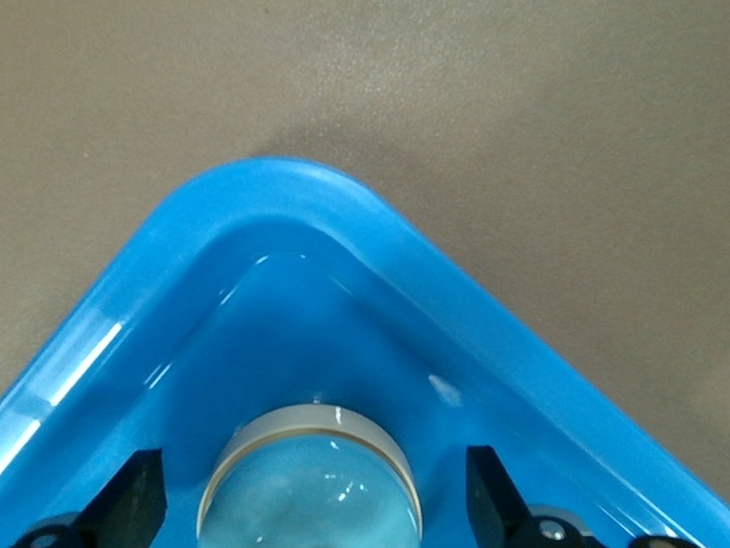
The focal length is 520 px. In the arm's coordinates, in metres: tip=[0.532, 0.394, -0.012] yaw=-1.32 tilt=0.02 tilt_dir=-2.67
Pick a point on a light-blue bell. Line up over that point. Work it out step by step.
Light-blue bell: at (307, 507)
Going straight down, the gripper lands at: (315, 457)
Offset right in the picture: about 0.000 m
Offset up in the picture: about 0.007 m (measured in the arm's xy plane; from this camera angle, the point appears below the landing spot)
Picture right, in the arm's axes = (cos(yaw), sin(yaw)) = (cos(-1.32), sin(-1.32)) = (0.248, -0.969)
Picture up, in the arm's axes = (-sin(yaw), cos(yaw)) = (0.969, 0.248)
Move = offset right * picture right + offset up * picture up = 0.000 * (0.248, -0.969) + 0.007 * (0.969, 0.248) = (0.007, 0.002) m
Goal = tip + move = (0.532, 0.394) + (0.007, 0.002) = (0.539, 0.396) m
Distance to move = sqrt(0.007^2 + 0.002^2) = 0.007 m
Lined up before the move (within 0.02 m)? 0.007 < 0.02, so yes
